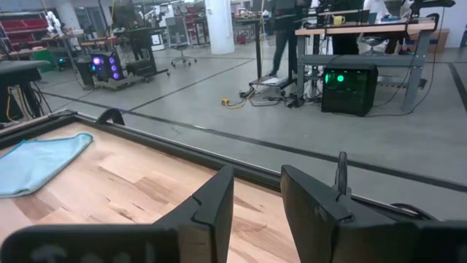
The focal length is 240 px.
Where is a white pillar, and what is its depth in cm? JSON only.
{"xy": [217, 25], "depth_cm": 537.8}
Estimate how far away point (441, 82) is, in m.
3.050
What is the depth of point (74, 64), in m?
4.655
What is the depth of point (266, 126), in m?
2.448
